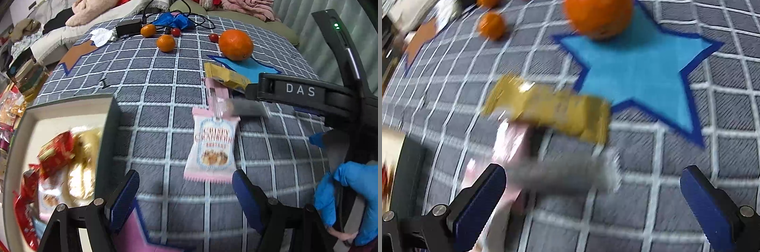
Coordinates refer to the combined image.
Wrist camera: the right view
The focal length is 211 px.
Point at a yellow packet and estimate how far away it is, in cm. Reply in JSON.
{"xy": [549, 107], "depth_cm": 14.4}
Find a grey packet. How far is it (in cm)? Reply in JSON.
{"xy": [562, 172], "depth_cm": 12.7}
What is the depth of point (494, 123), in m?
0.175
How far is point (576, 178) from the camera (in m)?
0.129
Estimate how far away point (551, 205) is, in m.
0.133
